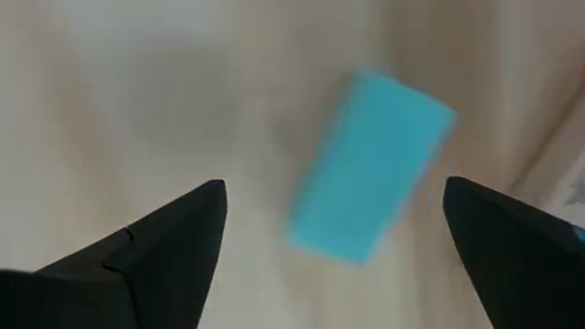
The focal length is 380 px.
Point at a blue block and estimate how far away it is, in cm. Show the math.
Position in the image: (367, 169)
Endpoints: (327, 255), (409, 87)
Apparent size = sqrt((409 - 327)^2 + (255 - 87)^2) = 187 px
Real size ≈ 6.5 cm
Distance = focal length * real size / apparent size = 380 * 6.5 / 187 = 13.2 cm
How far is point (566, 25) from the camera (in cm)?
12.8
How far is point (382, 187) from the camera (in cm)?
12.7
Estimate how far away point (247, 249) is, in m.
0.149
